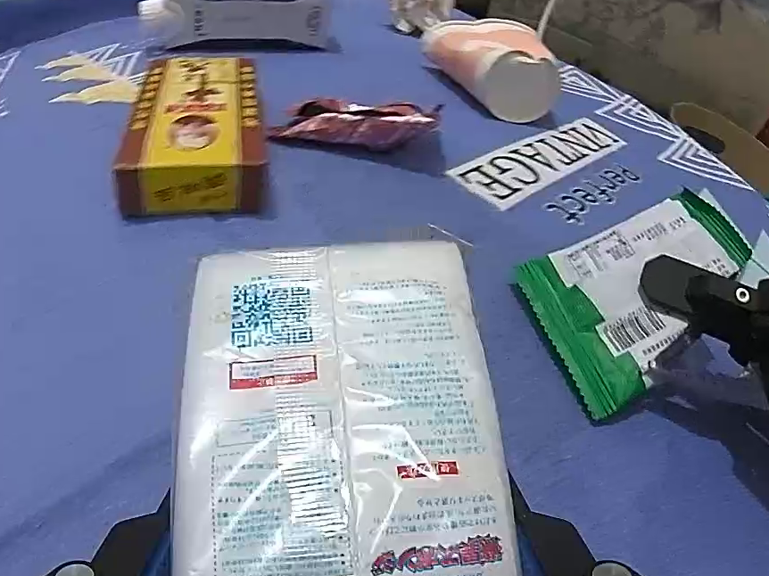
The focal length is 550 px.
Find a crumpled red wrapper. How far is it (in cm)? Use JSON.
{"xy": [355, 125], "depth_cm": 24.4}
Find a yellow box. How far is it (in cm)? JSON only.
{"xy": [192, 138], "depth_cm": 20.2}
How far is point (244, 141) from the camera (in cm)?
20.6
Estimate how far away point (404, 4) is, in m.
0.39
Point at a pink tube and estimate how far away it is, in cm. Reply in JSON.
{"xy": [492, 62], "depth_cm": 28.2}
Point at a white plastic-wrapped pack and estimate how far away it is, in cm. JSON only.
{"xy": [342, 446], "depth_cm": 9.6}
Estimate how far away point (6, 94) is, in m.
0.28
